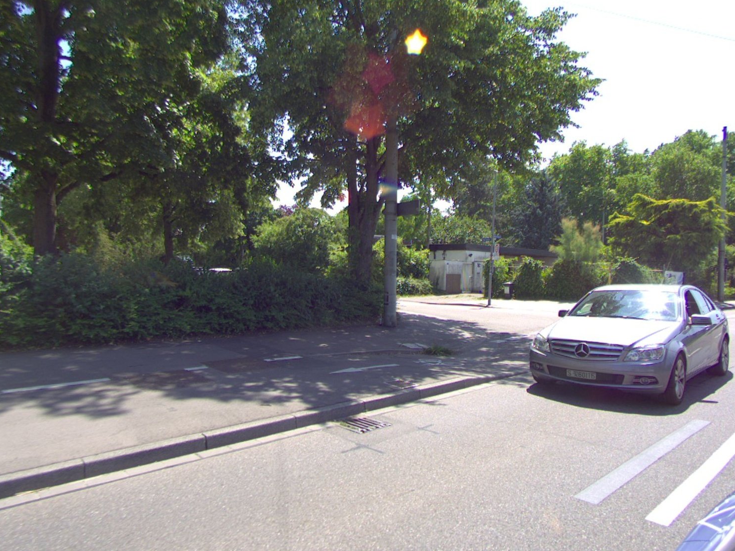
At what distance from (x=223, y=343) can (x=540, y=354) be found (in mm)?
5321

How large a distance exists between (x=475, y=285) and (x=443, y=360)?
27.4m

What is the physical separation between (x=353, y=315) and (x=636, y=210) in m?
29.1

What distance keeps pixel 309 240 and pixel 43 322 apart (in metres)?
31.9

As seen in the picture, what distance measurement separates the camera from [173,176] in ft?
50.0

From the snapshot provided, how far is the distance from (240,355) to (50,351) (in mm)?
2947

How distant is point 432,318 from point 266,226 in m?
31.7

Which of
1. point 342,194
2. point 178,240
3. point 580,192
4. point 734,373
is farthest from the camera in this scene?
point 580,192

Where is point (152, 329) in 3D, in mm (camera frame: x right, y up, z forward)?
(-4016, -964, 8832)

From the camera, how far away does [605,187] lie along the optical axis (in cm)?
7310

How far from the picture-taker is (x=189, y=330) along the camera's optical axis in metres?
8.84

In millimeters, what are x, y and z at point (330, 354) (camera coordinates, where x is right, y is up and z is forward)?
(-650, -1328, 8537)

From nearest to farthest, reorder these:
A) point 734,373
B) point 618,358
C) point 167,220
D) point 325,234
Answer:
point 618,358 < point 734,373 < point 167,220 < point 325,234

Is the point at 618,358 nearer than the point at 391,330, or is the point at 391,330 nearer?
the point at 618,358

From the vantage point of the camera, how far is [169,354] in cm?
761

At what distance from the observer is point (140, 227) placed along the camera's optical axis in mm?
25947

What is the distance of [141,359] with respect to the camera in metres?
7.05

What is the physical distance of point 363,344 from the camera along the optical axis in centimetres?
982

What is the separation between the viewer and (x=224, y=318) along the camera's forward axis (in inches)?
385

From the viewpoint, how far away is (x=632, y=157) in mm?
76506

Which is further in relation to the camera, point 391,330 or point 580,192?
point 580,192

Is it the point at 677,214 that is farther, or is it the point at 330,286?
the point at 677,214

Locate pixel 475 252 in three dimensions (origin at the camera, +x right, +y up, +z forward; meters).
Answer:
(7.88, 1.63, 37.48)
